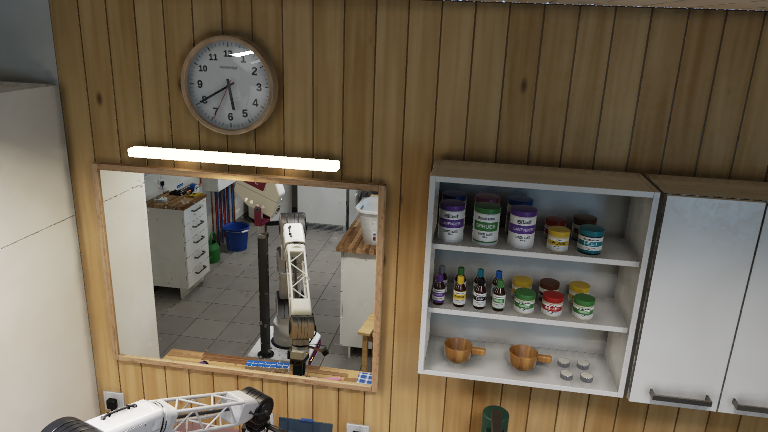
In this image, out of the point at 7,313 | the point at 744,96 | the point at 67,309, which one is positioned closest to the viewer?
the point at 744,96

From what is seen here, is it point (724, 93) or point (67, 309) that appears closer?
point (724, 93)

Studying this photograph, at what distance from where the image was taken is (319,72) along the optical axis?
71.91 inches

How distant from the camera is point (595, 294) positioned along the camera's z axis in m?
1.891

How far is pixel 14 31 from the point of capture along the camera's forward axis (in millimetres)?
1945

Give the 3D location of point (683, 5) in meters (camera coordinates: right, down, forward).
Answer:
(0.737, -0.518, 1.480)

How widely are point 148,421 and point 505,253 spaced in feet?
3.341

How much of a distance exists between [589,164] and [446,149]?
42.4cm

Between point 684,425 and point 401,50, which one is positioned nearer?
point 401,50

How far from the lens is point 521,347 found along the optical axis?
73.86 inches

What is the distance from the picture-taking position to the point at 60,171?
2.017 meters

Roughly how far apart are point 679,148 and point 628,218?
243mm

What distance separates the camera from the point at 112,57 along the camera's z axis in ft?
6.287

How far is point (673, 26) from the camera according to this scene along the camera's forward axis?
1637mm

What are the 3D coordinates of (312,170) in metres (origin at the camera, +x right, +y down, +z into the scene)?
(-0.229, -0.146, 1.924)

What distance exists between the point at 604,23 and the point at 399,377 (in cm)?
130.4

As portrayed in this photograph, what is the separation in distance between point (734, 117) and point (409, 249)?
3.322ft

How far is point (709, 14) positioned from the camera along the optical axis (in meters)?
1.615

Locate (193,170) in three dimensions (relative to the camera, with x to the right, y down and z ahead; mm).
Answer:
(-623, -149, 1966)

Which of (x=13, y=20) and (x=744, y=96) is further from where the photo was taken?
(x=13, y=20)

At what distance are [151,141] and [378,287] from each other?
889mm

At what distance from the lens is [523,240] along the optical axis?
1689mm

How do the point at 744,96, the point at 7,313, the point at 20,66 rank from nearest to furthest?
the point at 744,96, the point at 7,313, the point at 20,66
